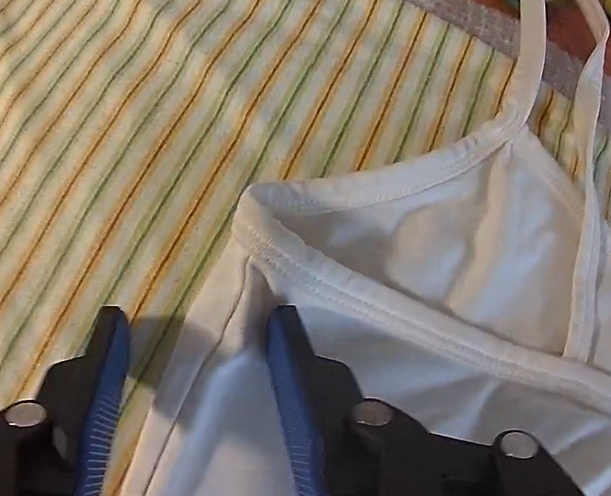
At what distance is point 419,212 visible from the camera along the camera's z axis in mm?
143

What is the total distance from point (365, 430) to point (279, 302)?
0.055 m

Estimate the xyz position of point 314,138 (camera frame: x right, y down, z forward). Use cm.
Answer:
(0.3, -3.3, 14.8)

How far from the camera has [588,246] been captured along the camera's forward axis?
0.146 m

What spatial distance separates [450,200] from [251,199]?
0.061 meters

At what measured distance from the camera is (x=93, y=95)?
141 millimetres

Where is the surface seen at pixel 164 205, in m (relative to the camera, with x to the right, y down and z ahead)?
(-0.040, -0.012, 0.135)

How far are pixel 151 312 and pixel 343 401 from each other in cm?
6.4

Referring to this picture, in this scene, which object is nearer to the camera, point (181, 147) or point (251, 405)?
point (251, 405)

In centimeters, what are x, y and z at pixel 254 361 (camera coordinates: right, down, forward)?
(-1.2, 2.8, 12.2)

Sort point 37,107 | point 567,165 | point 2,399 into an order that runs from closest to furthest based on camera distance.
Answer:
point 2,399, point 37,107, point 567,165

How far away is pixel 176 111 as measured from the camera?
144mm

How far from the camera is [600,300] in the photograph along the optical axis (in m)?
0.147

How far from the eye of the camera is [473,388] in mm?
129

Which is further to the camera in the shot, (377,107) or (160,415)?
(377,107)

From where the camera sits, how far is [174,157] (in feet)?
0.458

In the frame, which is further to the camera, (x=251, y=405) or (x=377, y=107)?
(x=377, y=107)

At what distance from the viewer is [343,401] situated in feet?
0.285

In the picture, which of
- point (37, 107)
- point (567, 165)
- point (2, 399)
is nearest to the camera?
point (2, 399)

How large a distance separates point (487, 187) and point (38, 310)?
0.139 metres

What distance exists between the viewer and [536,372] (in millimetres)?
131

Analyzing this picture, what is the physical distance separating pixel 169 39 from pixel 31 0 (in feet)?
0.202

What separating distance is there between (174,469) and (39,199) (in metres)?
0.086
